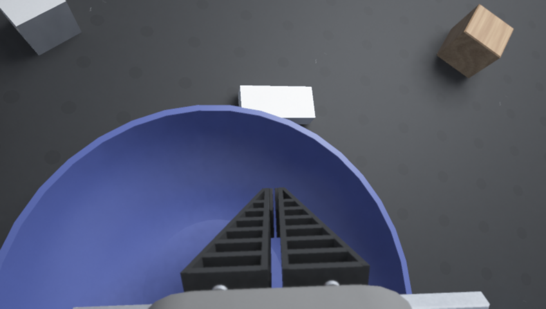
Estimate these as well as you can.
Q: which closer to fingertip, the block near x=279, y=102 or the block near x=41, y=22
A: block near x=279, y=102
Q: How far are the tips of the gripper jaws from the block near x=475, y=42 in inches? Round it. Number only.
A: 8
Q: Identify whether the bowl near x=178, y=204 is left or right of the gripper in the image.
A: left
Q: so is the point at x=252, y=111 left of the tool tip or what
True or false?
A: True
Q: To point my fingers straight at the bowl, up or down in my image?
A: down
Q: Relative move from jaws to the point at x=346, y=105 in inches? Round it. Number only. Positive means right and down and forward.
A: [+2, -1, +4]
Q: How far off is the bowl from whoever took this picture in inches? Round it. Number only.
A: 8
